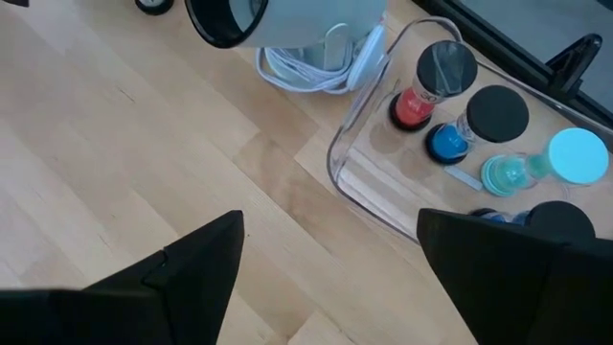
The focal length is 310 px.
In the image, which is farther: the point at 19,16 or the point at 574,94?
the point at 19,16

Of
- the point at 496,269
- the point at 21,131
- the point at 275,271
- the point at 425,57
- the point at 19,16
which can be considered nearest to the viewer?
the point at 496,269

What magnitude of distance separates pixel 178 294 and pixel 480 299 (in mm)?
71

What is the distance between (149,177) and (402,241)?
27.8cm

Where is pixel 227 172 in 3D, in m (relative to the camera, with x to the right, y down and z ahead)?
(-0.084, 0.000, 0.339)

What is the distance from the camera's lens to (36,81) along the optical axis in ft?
1.178

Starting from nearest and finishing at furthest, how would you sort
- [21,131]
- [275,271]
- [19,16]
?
[275,271] → [21,131] → [19,16]

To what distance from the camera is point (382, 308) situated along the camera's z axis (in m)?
0.313

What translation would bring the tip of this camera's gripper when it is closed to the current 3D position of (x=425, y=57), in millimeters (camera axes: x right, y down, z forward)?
(87, -111, 141)

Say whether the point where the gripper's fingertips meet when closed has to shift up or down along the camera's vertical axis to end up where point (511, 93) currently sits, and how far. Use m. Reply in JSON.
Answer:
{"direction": "up", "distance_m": 0.080}

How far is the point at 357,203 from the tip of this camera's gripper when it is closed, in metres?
0.228

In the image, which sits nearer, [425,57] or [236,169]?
[425,57]

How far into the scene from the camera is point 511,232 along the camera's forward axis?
0.244ft

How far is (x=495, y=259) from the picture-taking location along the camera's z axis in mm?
70

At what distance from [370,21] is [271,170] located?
173 mm

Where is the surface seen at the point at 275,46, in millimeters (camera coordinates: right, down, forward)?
(-23, -97, 243)

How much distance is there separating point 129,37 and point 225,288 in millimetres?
387

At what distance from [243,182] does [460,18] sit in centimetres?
30.6

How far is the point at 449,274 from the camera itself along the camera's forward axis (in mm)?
89

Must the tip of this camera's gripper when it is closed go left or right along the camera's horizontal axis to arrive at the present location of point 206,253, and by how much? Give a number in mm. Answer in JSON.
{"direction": "left", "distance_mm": 35}

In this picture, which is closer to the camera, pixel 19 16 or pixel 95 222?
pixel 95 222

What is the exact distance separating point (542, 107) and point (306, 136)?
0.882ft

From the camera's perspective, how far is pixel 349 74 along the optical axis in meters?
0.310

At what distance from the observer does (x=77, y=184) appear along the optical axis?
33.7 centimetres

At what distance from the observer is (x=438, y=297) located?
31.4 centimetres

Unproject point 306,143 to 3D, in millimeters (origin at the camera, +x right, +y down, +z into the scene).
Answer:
(1, -31, 345)

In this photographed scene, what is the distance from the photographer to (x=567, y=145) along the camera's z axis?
0.239 meters
